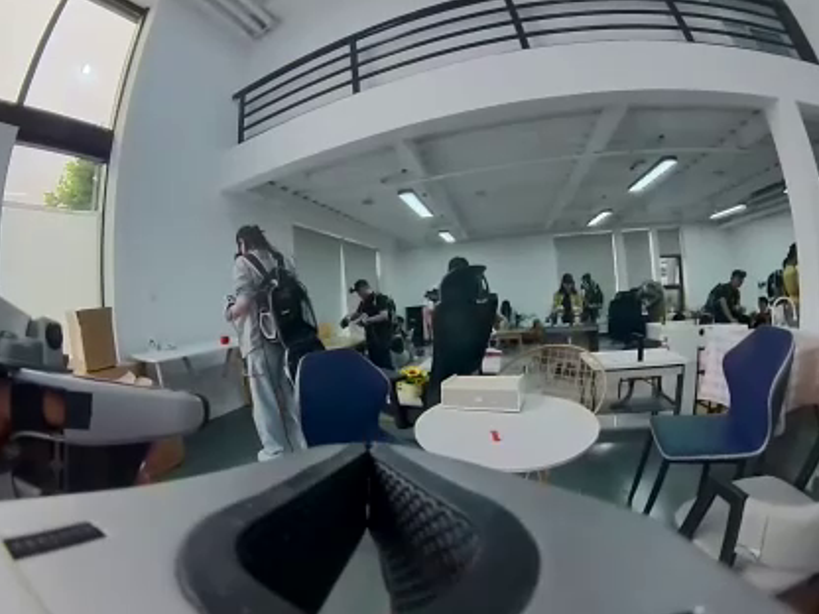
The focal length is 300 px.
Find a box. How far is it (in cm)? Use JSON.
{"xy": [481, 390], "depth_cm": 84.2}
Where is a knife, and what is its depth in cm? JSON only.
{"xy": [495, 435], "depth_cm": 68.3}
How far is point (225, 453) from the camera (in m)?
1.93
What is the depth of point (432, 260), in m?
5.32
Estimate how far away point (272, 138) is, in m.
2.65
